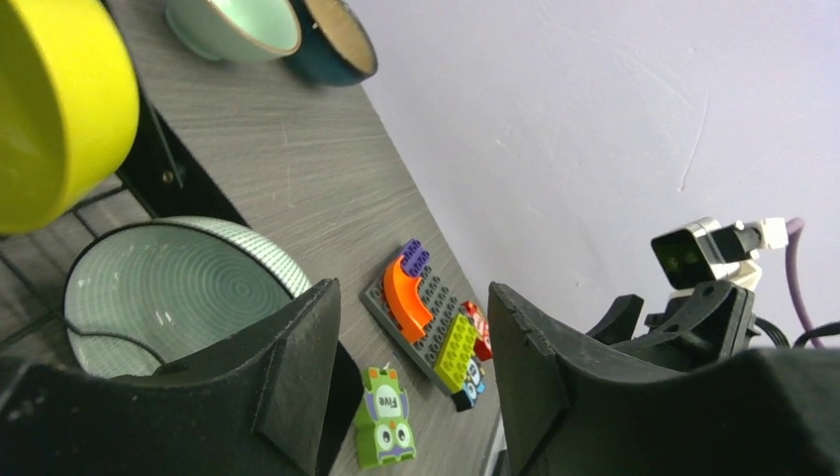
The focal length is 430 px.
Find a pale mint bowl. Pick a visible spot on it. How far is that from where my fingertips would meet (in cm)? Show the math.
Where the fingertips would meet: pixel (412, 292), depth ≈ 14.9 cm
Pale mint bowl: pixel (235, 30), depth ≈ 30.6 cm
Ahead = object depth − fingertip depth = 30.6 − 14.9 = 15.7 cm
Right of the fingertips ≈ -13.1 cm
Down from the fingertips ≈ -17.0 cm
Total distance = √(ahead² + right² + down²) = √(15.7² + (-13.1)² + (-17.0)²) = 26.6 cm
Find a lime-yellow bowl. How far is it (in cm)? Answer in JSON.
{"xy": [68, 81], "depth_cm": 13.4}
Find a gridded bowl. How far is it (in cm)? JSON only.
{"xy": [182, 278], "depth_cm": 18.9}
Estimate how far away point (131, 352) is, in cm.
19.7
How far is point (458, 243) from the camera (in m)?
0.652
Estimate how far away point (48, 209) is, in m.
0.153
